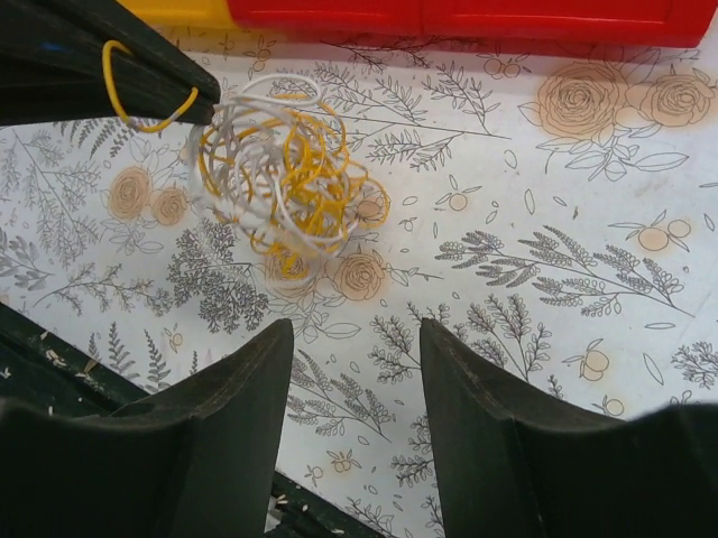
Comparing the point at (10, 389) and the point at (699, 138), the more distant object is the point at (10, 389).
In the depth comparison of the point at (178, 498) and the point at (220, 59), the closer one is the point at (178, 498).
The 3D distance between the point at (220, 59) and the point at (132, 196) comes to 114 mm.
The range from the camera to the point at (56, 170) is 343 mm.
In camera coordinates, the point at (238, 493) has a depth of 86 mm.
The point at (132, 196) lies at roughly 309 mm from the camera.
